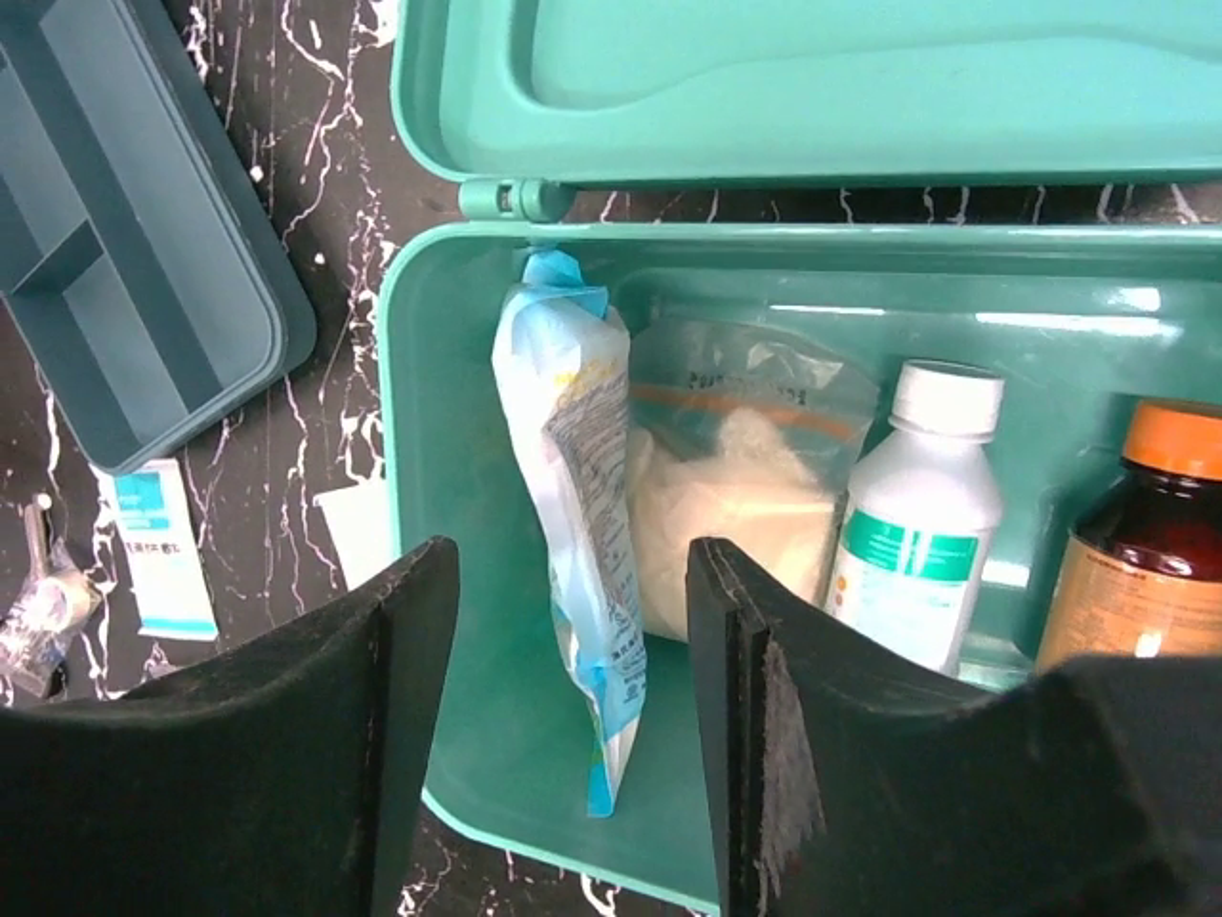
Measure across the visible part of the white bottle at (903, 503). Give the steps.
Real size ≈ 4.2 cm
Opposite edges: (849, 488), (994, 530)
Size in the image = √((994 − 849)² + (530 − 488)²) = 151 px
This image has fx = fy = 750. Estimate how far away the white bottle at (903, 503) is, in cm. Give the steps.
Depth = focal length × real size / size in the image = 750 × 4.2 / 151 = 20.9 cm
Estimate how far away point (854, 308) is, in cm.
24.8
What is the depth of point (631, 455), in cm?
27.0
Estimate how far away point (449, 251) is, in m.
0.171
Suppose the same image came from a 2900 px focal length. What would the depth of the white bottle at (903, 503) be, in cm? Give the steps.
Depth = focal length × real size / size in the image = 2900 × 4.2 / 151 = 80.7 cm
